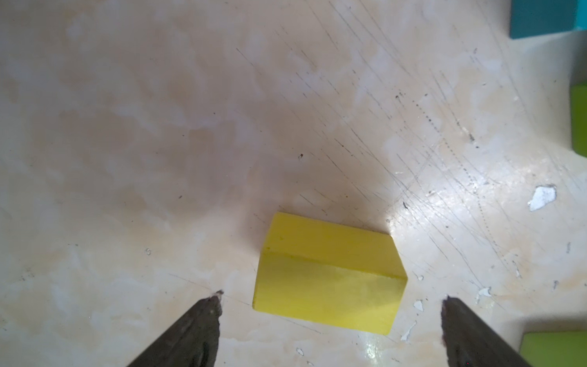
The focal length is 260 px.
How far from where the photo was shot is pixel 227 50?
106mm

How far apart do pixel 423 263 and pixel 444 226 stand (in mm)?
22

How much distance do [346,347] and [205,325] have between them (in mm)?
94

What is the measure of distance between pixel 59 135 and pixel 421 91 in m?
0.158

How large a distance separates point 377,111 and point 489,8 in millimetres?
55

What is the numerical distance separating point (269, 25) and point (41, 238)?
0.150 metres

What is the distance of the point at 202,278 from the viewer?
0.148m

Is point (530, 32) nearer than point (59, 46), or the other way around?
point (530, 32)

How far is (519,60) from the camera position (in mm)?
92

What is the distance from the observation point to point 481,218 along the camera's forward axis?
0.118 metres

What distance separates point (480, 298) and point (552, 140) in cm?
8.3

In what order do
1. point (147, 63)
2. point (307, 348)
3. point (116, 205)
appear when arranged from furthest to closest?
point (307, 348)
point (116, 205)
point (147, 63)

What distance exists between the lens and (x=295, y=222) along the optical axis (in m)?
0.121

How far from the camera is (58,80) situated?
11.9 cm

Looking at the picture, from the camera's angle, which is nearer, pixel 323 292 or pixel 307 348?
pixel 323 292

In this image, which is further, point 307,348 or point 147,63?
point 307,348

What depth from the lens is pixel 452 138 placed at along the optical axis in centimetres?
10.6

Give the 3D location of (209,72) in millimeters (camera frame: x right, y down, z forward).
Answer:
(-33, -43, 110)

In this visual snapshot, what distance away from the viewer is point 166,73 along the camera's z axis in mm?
112

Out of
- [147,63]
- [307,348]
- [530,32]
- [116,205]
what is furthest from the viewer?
[307,348]

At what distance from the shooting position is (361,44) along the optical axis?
0.322 ft

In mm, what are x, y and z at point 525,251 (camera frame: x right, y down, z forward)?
(117, 32, 121)

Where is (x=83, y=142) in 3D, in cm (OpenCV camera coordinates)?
(-9.2, -1.8, 12.8)
